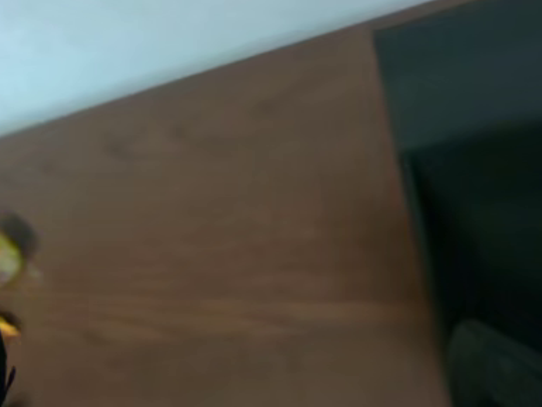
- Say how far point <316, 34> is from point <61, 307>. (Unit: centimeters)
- 40.8 cm
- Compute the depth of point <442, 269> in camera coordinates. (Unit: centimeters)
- 32.3 cm
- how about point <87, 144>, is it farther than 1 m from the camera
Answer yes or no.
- No
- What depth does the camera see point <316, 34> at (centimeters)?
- 53.9 cm
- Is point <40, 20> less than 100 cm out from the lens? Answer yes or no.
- Yes
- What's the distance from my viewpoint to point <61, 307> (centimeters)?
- 41.7 cm
